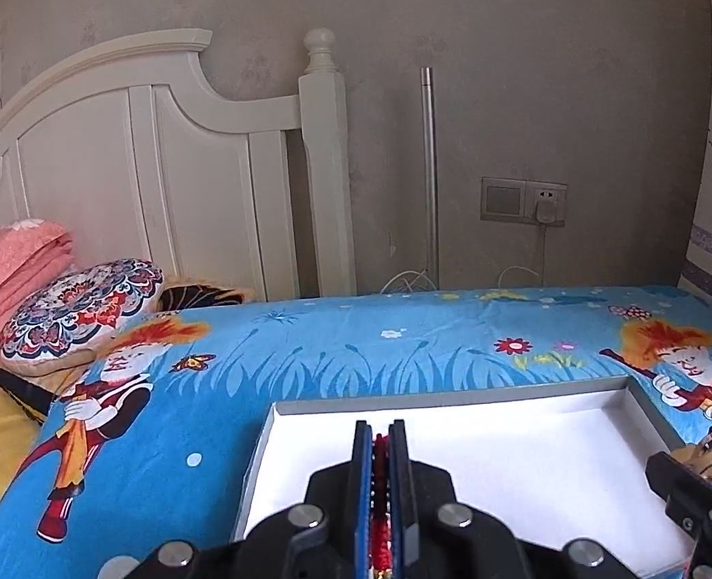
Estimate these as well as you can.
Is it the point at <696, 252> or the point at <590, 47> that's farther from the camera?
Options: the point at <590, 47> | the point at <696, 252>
the point at <590, 47>
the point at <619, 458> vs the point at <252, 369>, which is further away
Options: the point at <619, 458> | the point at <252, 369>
the point at <252, 369>
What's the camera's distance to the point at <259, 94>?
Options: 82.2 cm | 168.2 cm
82.2 cm
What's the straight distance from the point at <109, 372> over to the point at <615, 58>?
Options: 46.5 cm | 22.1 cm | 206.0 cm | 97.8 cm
97.8 cm
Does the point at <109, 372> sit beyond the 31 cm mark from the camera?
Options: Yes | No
Yes
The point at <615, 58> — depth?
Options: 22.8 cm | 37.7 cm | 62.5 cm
62.5 cm
